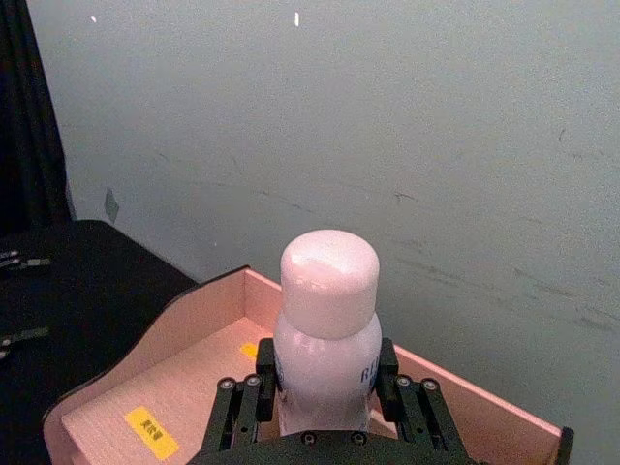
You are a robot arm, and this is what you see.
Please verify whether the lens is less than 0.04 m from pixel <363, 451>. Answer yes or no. No.
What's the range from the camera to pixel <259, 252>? The camera is 0.487 m from pixel <259, 252>.
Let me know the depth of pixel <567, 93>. It's about 0.237 m away.
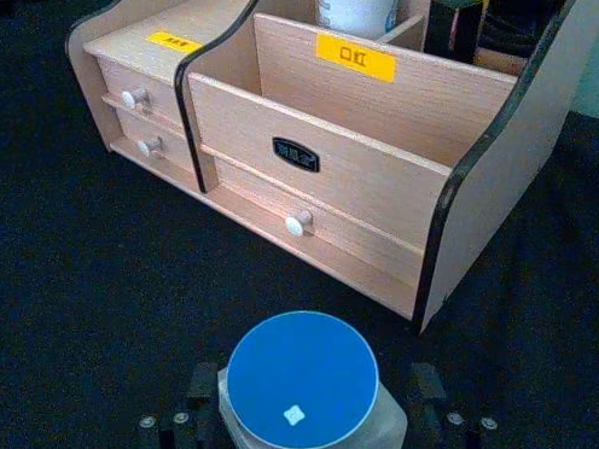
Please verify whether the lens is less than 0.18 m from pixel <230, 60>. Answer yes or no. No.
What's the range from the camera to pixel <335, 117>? The camera is 0.286 m from pixel <335, 117>.
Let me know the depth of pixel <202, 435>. It's about 0.130 m away.
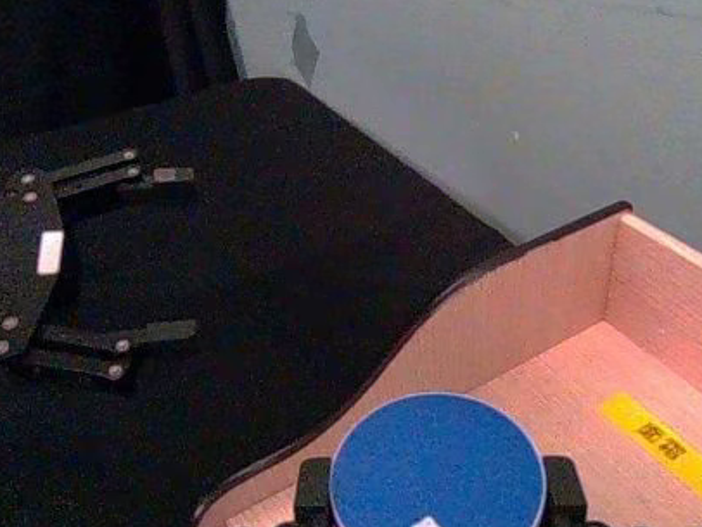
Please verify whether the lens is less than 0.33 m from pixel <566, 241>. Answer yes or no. Yes.
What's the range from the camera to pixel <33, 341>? The camera is 0.260 m from pixel <33, 341>.
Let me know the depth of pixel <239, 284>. It's about 0.473 m away.
